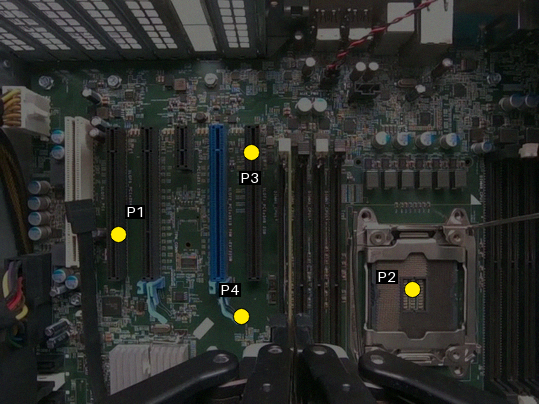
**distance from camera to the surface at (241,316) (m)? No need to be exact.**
Around 0.20 meters

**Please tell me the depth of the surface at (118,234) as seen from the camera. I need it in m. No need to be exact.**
Around 0.19 meters

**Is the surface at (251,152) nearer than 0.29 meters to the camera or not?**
Yep

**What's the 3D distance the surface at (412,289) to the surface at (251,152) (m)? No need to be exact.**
Around 0.13 meters

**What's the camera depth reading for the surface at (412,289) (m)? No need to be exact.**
Around 0.20 meters

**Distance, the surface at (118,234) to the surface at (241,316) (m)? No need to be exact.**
Around 0.09 meters

